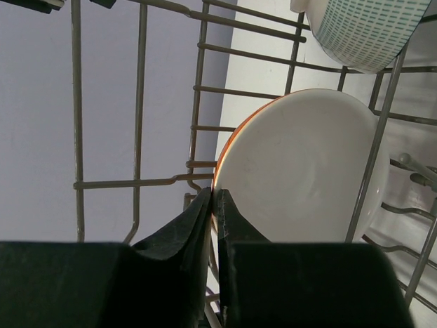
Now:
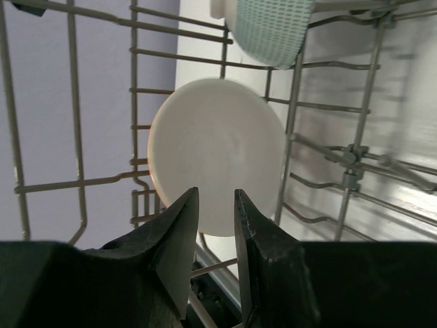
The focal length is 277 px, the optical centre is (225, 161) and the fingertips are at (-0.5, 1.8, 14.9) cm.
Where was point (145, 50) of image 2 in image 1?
[213, 46]
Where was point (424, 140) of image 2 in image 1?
out of view
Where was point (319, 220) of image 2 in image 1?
[395, 249]
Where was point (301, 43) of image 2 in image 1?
[405, 42]
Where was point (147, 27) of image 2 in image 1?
[217, 20]
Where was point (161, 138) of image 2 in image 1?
[239, 146]
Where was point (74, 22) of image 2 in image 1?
[146, 13]
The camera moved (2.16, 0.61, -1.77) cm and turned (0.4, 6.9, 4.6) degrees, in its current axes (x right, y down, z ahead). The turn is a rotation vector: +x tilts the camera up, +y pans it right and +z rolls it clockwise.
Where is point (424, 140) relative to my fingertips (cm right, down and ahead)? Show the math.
Match in image 1: out of view, so can't triangulate
Depth by eye ≈ 17.9 cm
Right of the camera ≈ 13.1 cm
Down from the camera ≈ -1.4 cm
From the fingertips = (right, down, depth) - fingertips = (13.1, -1.4, 17.9) - (-0.5, 1.8, 14.9) = (13.6, -3.2, 3.0) cm
If I closed now, would that point be between the fingertips? no
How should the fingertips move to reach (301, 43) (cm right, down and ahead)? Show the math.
Match in image 1: (405, 42)
Lens distortion: small
Without the rotation = (405, 42) rotated by (-0.4, -6.9, -4.6) degrees = (351, 40)
Shift in x = 351 - 301 = 50 px
Pixels from centre = 351 - 225 = 126 px
Depth = (focal length * move right - pixels from centre * move ahead) / shift = (277 * 2.16 - 126 * (-1.77)) / 50 = (598.32 - (-223.02)) / 50 = 821.34 / 50 = 16.4 cm
Right of the camera ≈ 4.6 cm
Down from the camera ≈ -7.1 cm
From the fingertips = (right, down, depth) - fingertips = (4.6, -7.1, 16.4) - (-0.5, 1.8, 14.9) = (5.1, -8.9, 1.5) cm
If I closed now, would that point be between the fingertips? no
